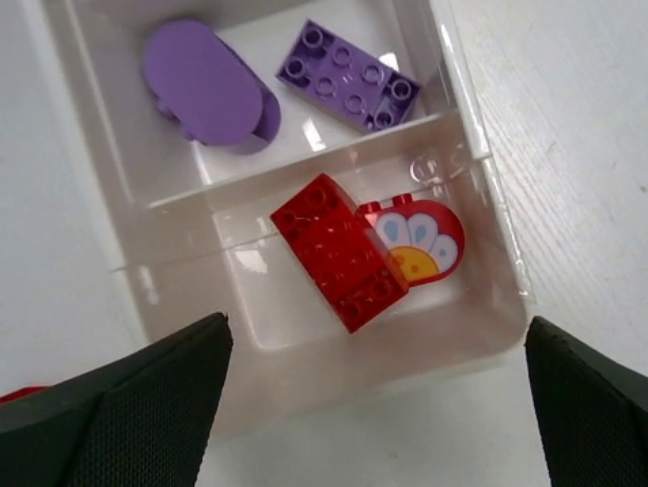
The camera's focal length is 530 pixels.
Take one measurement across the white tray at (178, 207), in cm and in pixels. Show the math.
True size ≈ 14.2 cm
Opposite edges: (84, 196), (471, 87)
Size in pixels = √((471 − 84)² + (196 − 87)²) = 402 px
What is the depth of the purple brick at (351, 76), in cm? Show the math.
True size ≈ 3.2 cm
Opposite edges: (331, 112), (366, 53)
Size in pixels = √((366 − 331)² + (112 − 53)²) = 69 px
Depth = focal length × true size / size in pixels = 530 × 3.2 / 69 = 24.6 cm
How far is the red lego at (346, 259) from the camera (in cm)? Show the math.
True size ≈ 6.2 cm
Opposite edges: (299, 193), (382, 310)
Size in pixels = √((382 − 299)² + (310 − 193)²) = 143 px
Depth = focal length × true size / size in pixels = 530 × 6.2 / 143 = 23.0 cm
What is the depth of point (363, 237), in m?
0.225
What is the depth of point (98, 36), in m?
0.216
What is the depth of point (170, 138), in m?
0.258
